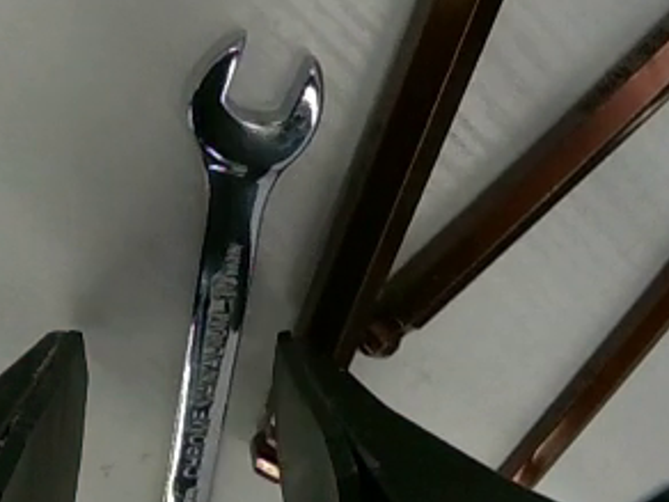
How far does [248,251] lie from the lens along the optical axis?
14.8 centimetres

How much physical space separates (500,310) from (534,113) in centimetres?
3.7

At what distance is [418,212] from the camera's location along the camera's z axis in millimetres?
154

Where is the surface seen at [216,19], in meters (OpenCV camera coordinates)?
(-0.017, -0.034, 0.130)

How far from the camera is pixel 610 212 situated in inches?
6.40

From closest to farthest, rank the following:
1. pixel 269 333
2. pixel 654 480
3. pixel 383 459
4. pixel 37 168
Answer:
pixel 383 459 < pixel 37 168 < pixel 269 333 < pixel 654 480

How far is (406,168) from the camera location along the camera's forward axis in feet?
0.477

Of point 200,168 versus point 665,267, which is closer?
point 200,168

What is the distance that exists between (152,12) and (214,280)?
0.045 metres

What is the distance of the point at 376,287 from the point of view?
0.513ft

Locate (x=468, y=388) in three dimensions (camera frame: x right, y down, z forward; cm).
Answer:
(2.4, 2.5, 17.5)

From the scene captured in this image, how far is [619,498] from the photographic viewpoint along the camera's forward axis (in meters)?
0.198

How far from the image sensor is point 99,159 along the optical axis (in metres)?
0.136

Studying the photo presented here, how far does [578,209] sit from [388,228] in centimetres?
3.4

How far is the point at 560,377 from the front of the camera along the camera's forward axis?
0.179 m

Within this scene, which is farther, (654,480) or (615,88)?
(654,480)

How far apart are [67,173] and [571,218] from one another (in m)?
0.085

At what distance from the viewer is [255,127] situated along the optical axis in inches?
5.48

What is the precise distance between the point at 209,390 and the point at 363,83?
60mm

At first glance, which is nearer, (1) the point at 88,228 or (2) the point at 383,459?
(2) the point at 383,459

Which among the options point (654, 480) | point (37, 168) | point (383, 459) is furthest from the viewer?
point (654, 480)

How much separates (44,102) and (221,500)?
8.7 cm

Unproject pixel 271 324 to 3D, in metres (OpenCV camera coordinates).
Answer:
(-0.011, 0.013, 0.158)
